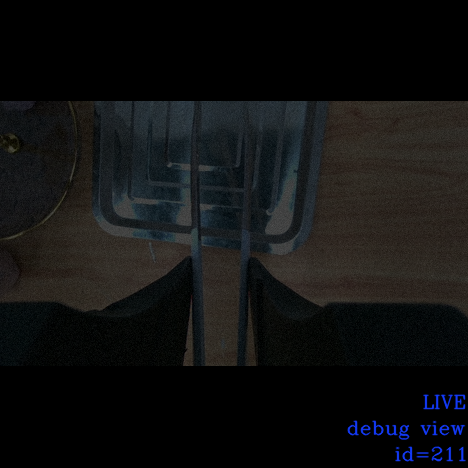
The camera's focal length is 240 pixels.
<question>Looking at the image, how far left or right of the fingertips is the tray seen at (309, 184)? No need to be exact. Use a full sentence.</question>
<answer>Centering the tool tip on the tray seen at (309, 184) calls for a sideways translation of 88mm to the right.</answer>
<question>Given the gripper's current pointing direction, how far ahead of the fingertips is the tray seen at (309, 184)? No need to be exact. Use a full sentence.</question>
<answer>To be level with the tray seen at (309, 184), the gripper must still advance 121mm.</answer>
